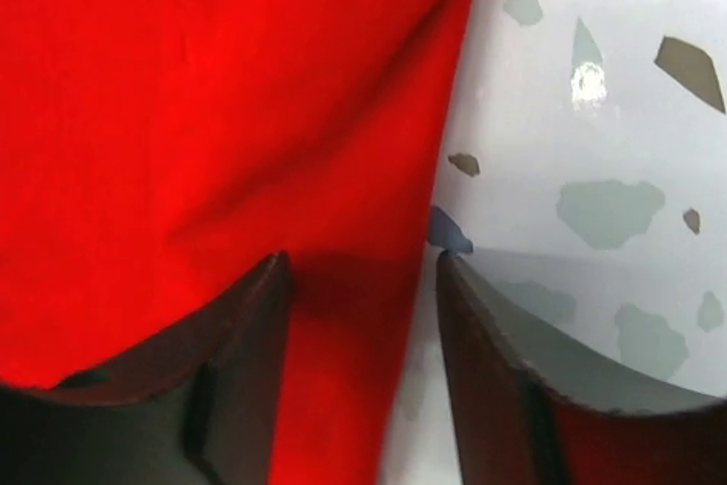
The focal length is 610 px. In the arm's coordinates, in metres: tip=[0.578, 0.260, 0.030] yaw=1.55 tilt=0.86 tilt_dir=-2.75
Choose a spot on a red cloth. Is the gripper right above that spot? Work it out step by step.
Red cloth: pixel (162, 39)
Where the gripper would land: (370, 263)
Error right in the picture ≈ -0.063 m
Error up in the picture ≈ 0.059 m
Picture right, in the arm's axes = (cos(yaw), sin(yaw)) = (cos(1.55), sin(1.55)) = (0.021, 1.000)
Picture up, in the arm's axes = (-sin(yaw), cos(yaw)) = (-1.000, 0.021)
Move = error right · picture right + error up · picture up = -0.063 · (0.021, 1.000) + 0.059 · (-1.000, 0.021) = (-0.060, -0.062) m
New position = tip + move = (0.578, 0.260) + (-0.060, -0.062) = (0.518, 0.198) m
Distance to move = √((-0.060)² + (-0.062)²) = 0.086 m
Lined up (within 0.02 m)? 0.086 ≥ 0.02, so no
